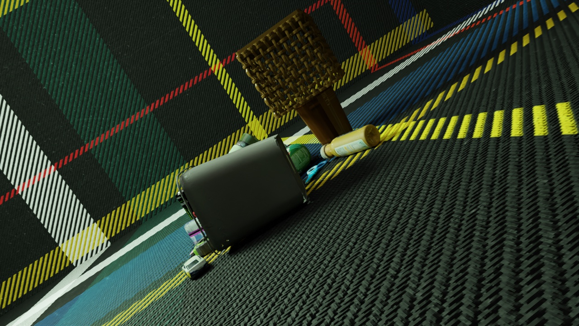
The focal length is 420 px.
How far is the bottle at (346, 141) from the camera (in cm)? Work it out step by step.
Edges: (320, 153), (379, 133)
Actual size ≈ 15.7 cm
Size in pixels = √((379 - 320)² + (153 - 133)²) = 62 px
Distance = focal length × actual size / size in pixels = 420 × 15.7 / 62 = 106.4 cm
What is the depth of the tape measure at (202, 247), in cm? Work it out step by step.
Edges: (190, 254), (210, 244)
Actual size ≈ 5.3 cm
Size in pixels = √((210 - 190)² + (254 - 244)²) = 22 px
Distance = focal length × actual size / size in pixels = 420 × 5.3 / 22 = 101.2 cm
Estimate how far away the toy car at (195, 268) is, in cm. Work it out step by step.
Edges: (186, 275), (204, 258)
Actual size ≈ 5.2 cm
Size in pixels = √((204 - 186)² + (275 - 258)²) = 25 px
Distance = focal length × actual size / size in pixels = 420 × 5.2 / 25 = 87.4 cm
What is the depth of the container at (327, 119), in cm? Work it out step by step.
Edges: (313, 97), (335, 137)
Actual size ≈ 13.8 cm
Size in pixels = √((335 - 313)² + (137 - 97)²) = 46 px
Distance = focal length × actual size / size in pixels = 420 × 13.8 / 46 = 126.0 cm
